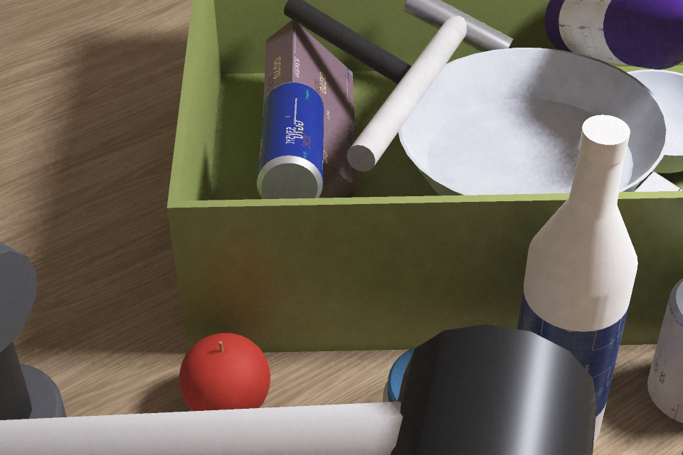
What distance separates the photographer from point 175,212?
0.919 m

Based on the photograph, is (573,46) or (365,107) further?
(365,107)

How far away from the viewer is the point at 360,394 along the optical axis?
100.0cm

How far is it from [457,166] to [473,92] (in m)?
0.102

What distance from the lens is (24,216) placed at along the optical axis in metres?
1.158

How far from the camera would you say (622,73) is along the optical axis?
1.133 metres

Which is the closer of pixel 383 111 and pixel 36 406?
pixel 36 406

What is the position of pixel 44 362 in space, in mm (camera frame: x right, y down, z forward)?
(-251, 115, 1027)

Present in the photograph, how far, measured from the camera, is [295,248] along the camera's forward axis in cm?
94.8

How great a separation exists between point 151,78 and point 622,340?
23.07 inches

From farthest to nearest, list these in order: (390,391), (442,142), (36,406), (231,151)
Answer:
(231,151), (442,142), (36,406), (390,391)

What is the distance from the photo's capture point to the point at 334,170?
112.5 centimetres

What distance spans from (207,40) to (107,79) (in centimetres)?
18.9

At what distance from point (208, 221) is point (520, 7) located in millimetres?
497

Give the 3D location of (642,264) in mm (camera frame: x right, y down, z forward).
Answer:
(240, 30, 968)

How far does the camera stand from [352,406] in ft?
1.461

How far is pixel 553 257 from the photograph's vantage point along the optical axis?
32.55 inches
